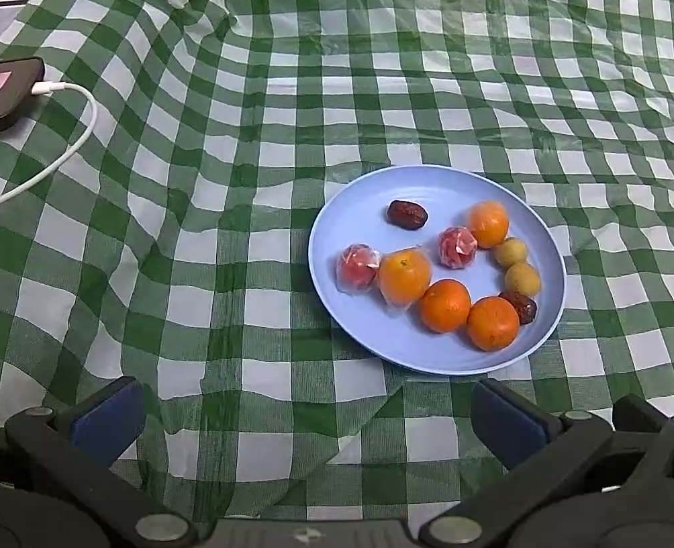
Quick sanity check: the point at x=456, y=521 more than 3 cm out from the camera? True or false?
true
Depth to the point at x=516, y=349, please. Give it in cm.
About 33.4 cm from the camera.
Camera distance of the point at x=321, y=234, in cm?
The camera is 38.4 cm from the point at x=321, y=234.
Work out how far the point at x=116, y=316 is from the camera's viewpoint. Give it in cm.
Around 30.1 cm.
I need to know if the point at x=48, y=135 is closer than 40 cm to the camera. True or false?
true
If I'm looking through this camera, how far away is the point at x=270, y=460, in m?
It's 0.284 m away.
